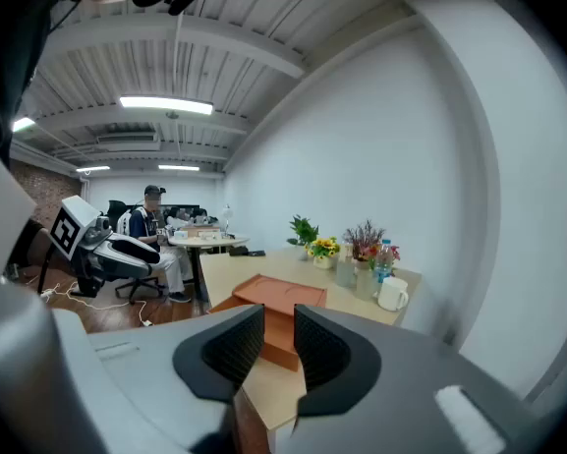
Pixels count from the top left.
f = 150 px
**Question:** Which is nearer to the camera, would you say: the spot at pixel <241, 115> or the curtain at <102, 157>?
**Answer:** Not in view.

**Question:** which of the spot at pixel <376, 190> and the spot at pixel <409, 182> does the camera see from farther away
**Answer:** spot at pixel <376, 190>

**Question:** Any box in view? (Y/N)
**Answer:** Y.

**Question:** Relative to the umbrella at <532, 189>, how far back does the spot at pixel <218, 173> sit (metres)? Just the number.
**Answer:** Not in view.

